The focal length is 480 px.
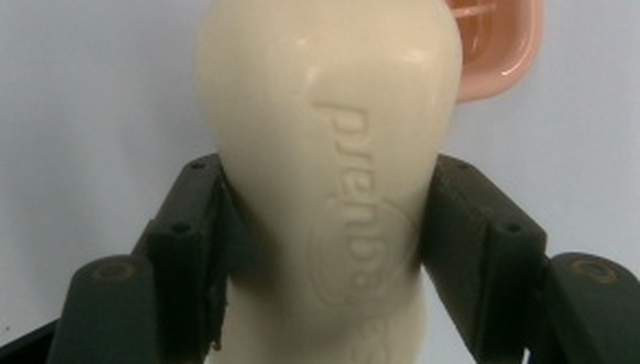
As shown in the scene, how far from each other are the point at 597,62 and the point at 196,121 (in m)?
0.16

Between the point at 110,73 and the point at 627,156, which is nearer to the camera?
the point at 110,73

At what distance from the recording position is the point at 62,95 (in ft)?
0.50

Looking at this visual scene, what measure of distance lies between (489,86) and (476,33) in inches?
0.84

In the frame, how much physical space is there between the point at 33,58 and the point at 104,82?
23 millimetres

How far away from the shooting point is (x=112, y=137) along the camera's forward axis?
0.16 m

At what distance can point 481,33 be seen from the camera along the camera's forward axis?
0.17 metres

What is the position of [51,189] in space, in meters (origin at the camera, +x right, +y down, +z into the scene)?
(-0.095, 0.003, 0.161)

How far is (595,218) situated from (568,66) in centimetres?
6.9

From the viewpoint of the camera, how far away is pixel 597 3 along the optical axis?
0.18m

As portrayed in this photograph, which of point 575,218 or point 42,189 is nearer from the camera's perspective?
point 42,189

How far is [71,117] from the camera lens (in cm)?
15.5

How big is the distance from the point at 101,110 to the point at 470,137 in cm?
13.6

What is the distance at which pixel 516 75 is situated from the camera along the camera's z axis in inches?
6.41

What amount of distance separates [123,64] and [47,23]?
2.7 centimetres

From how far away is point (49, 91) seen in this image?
5.93 inches

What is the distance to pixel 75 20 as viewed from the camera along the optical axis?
146 mm

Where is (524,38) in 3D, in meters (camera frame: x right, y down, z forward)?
(0.068, -0.048, 0.163)

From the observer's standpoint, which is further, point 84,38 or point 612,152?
point 612,152

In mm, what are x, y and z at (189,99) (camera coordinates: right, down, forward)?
(-45, -29, 162)

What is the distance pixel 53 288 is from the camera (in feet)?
0.57
